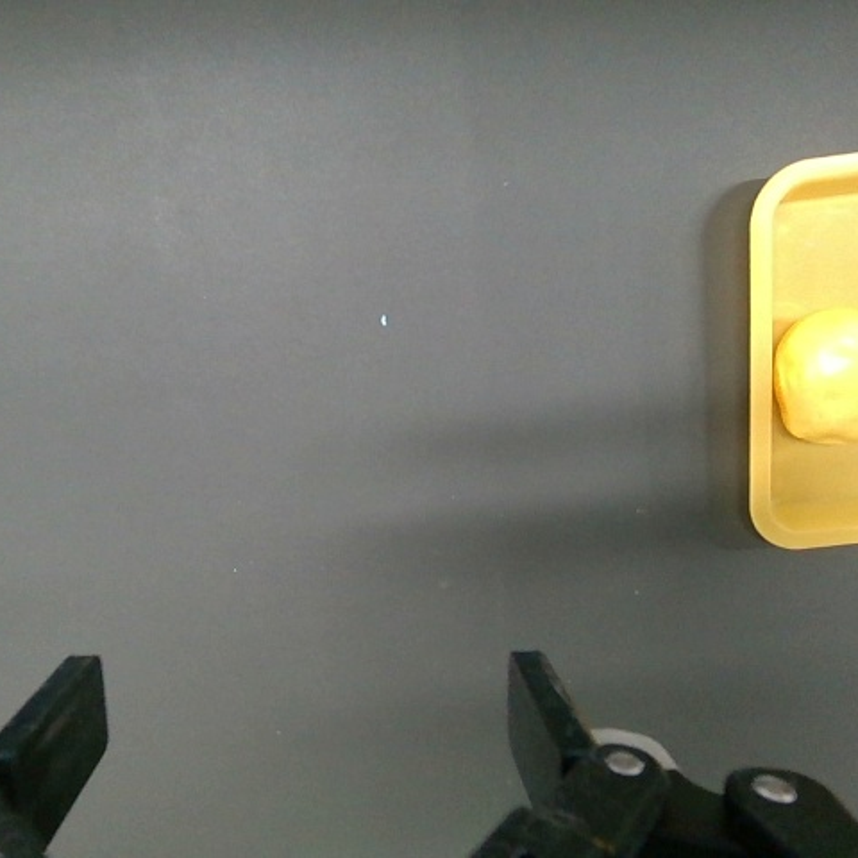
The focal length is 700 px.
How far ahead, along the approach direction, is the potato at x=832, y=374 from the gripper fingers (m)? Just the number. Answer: 0.282
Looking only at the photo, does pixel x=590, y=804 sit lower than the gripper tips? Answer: yes
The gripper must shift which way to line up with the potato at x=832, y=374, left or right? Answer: right
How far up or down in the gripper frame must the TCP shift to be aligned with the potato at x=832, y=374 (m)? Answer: 0.078 up
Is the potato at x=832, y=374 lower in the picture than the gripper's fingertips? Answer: no
